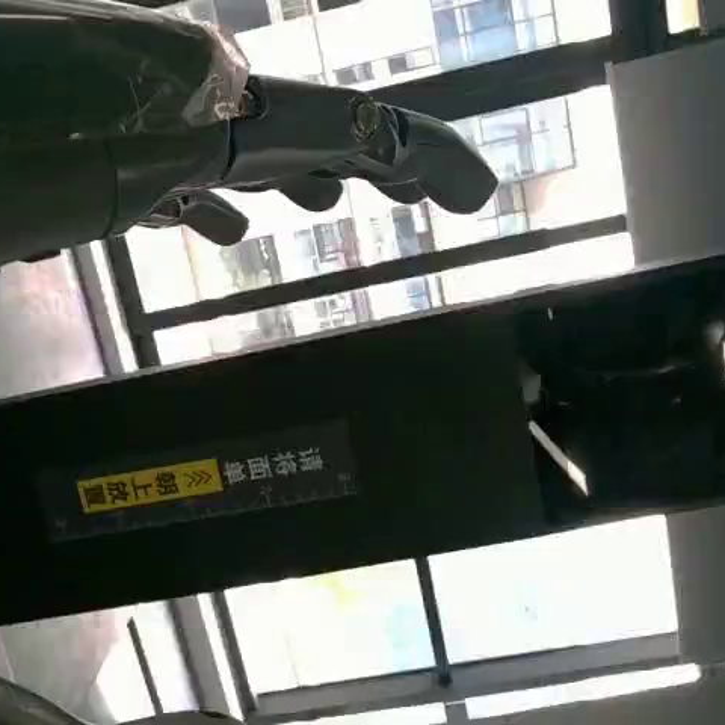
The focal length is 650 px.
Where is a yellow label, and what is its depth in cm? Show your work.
Position in the image: (177, 482)
Edge pixels: (78, 497), (220, 474)
Size in pixels = sqrt((220 - 78)^2 + (497 - 474)^2) = 144 px
True size: about 9.2 cm
Distance = focal length * true size / size in pixels = 650 * 9.2 / 144 = 41.5 cm
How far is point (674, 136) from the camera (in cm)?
186.3
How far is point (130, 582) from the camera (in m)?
0.411
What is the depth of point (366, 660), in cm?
265.9
